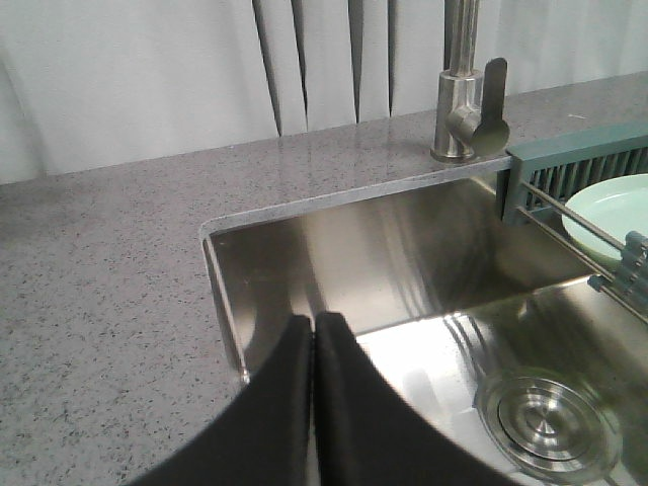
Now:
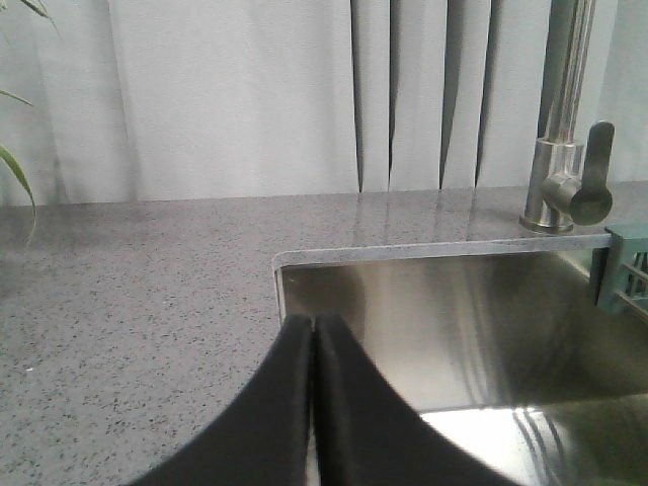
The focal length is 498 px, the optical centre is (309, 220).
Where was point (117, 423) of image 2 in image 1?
[71, 434]
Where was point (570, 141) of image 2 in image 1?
[470, 73]
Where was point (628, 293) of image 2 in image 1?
[528, 206]
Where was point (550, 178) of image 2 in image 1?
[454, 112]
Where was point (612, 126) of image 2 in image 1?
[504, 61]
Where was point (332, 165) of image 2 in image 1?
[248, 113]
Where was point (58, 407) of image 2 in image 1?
[10, 428]
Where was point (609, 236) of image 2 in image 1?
[509, 158]
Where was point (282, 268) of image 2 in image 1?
[211, 235]
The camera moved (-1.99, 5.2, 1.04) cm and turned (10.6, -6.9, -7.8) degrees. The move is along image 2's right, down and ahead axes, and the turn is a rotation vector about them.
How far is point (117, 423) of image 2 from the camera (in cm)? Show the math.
Same point in image 1: (71, 434)
Lens distortion: small
With the camera's turn undone = (71, 434) rotated by (-10.6, 6.9, 7.8) degrees = (89, 505)
Disparity in y = 505 - 423 = 82 px
Pixels from centre = 505 - 220 = 285 px
Depth = (focal length · move down - pixels from centre · move ahead) / disparity = (498 · 5.2 - 285 · 1.04) / 82 = (2589.6 - 296.4) / 82 = 2293.2 / 82 = 28.0 cm
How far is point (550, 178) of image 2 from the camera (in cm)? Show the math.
Same point in image 1: (454, 112)
Lens distortion: small
With the camera's turn undone = (454, 112) rotated by (-10.6, 6.9, 7.8) degrees = (526, 228)
Disparity in y = 228 - 178 = 50 px
Pixels from centre = 228 - 220 = 8 px
Depth = (focal length · move down - pixels from centre · move ahead) / disparity = (498 · 5.2 - 8 · 1.04) / 50 = (2589.6 - 8.32) / 50 = 2581.28 / 50 = 51.6 cm
